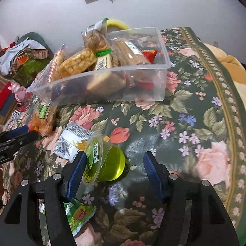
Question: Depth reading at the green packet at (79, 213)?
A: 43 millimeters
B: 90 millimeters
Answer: B

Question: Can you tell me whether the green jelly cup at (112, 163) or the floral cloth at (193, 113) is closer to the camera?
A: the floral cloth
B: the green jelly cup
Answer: B

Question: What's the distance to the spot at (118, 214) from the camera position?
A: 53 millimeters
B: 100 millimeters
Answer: B

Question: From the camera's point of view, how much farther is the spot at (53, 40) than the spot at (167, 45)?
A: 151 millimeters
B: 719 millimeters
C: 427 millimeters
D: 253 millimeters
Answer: B

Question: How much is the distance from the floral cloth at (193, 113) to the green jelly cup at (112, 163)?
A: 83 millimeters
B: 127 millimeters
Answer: B

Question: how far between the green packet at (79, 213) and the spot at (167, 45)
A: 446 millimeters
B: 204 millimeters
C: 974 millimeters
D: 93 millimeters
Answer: A

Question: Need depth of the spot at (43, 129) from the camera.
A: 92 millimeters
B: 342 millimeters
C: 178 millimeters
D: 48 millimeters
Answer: C

